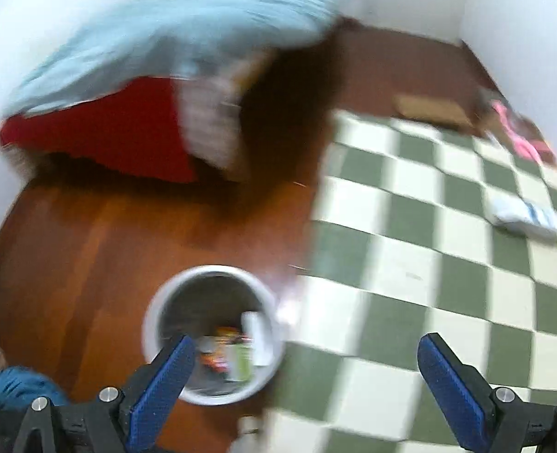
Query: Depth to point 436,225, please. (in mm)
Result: 326
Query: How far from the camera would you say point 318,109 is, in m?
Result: 1.202
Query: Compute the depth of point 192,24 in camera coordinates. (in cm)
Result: 50.3
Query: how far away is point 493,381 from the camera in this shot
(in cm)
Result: 20.8
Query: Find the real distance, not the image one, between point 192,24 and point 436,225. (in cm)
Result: 63.8
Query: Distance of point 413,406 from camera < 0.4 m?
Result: Yep.
